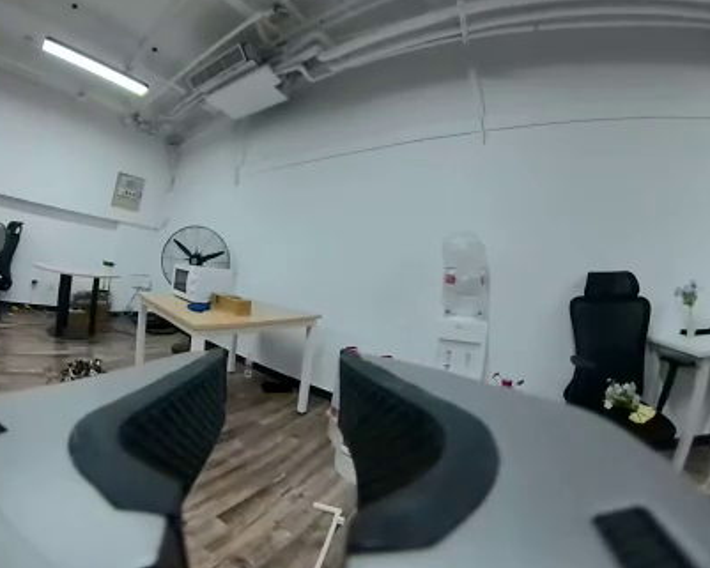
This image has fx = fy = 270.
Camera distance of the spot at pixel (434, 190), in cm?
189.6 centimeters
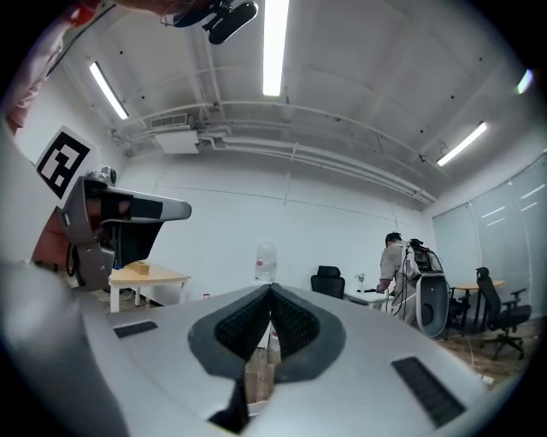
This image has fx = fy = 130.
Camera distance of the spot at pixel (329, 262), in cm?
185.9 centimeters
